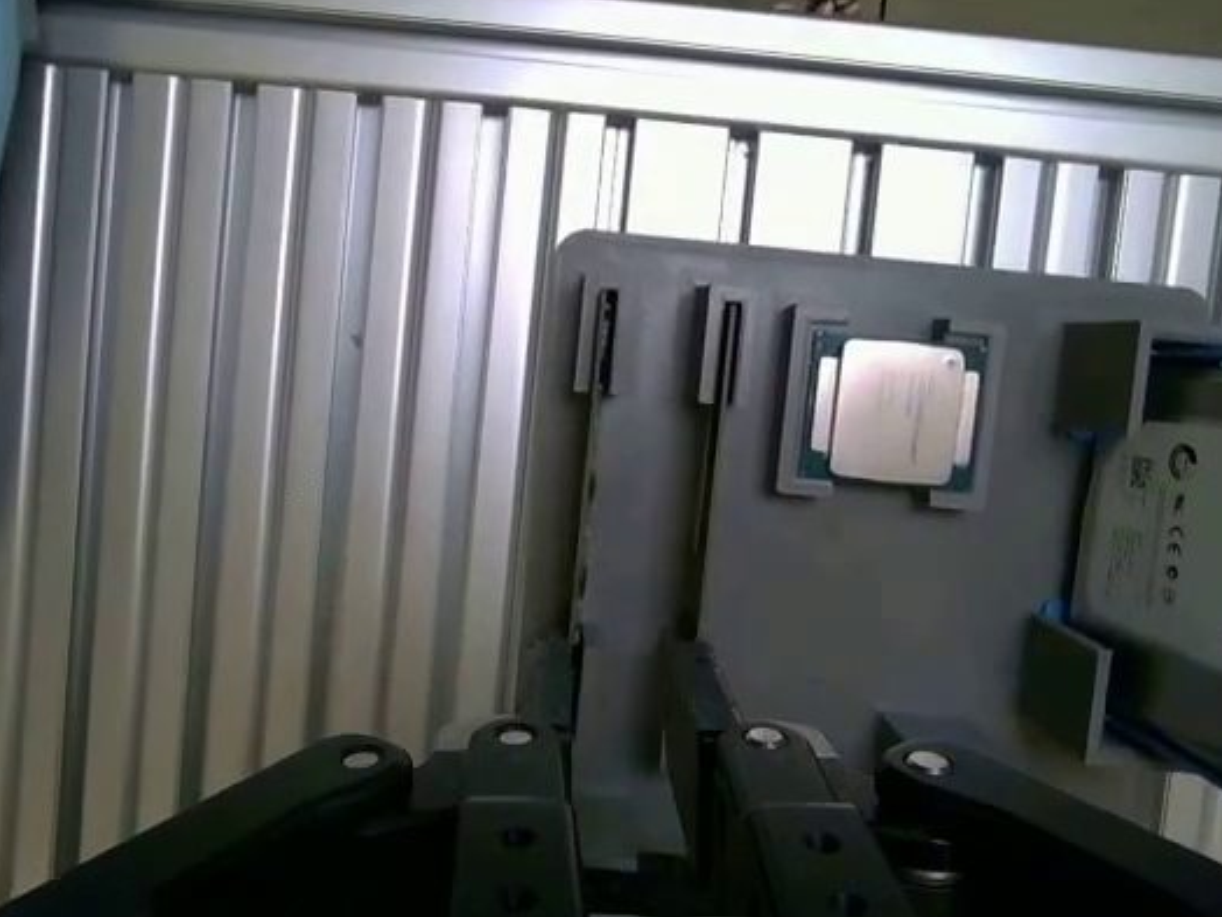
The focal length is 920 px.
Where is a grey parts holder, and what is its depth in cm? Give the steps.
Pixel: (854, 605)
Opposite edges: (528, 512), (1071, 562)
Size in pixels = sqrt((1071 - 528)^2 + (562 - 512)^2) = 545 px
True size: about 17.4 cm
Depth = focal length * true size / size in pixels = 920 * 17.4 / 545 = 29.4 cm
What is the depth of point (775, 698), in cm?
29.2
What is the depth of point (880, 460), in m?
0.276
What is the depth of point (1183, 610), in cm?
23.8
